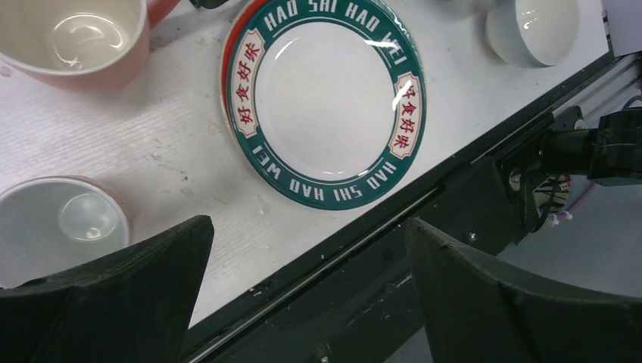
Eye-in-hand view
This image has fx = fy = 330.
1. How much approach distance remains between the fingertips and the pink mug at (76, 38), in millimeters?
154 millimeters
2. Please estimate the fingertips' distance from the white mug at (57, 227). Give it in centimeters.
21.4 centimeters
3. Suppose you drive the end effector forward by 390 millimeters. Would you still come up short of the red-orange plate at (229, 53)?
No
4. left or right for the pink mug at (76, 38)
Left
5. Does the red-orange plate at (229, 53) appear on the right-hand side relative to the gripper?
No
